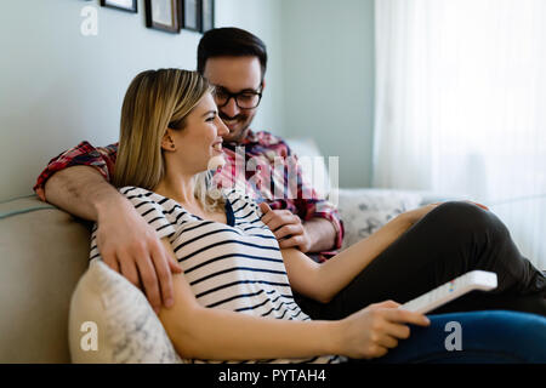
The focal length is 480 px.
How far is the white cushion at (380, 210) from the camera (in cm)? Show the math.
Opposite edges: (338, 205), (421, 205)
True size ≈ 36.1 cm
Size in the image = 421 − 338 = 83 px
Distance = focal length × true size ÷ size in the image = 480 × 36.1 ÷ 83 = 208.8 cm
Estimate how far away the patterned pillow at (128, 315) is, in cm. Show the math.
Opposite edges: (71, 360), (182, 360)
True size ≈ 17.9 cm
Size in the image = 182 − 71 = 111 px
Distance = focal length × true size ÷ size in the image = 480 × 17.9 ÷ 111 = 77.4 cm
